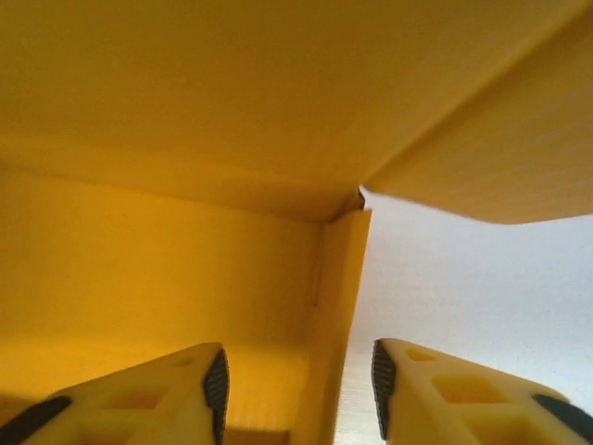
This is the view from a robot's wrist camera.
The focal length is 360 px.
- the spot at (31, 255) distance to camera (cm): 13.6
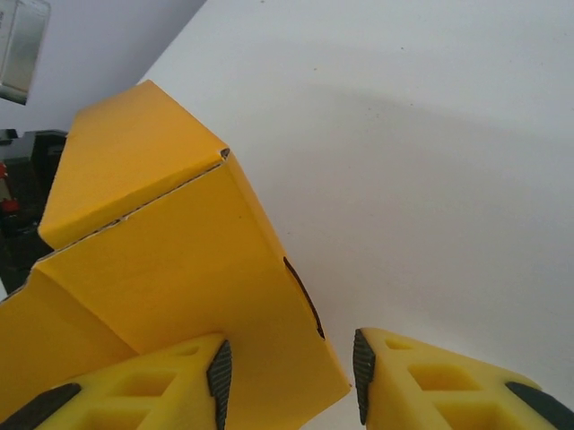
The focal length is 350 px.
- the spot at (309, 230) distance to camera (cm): 26.0
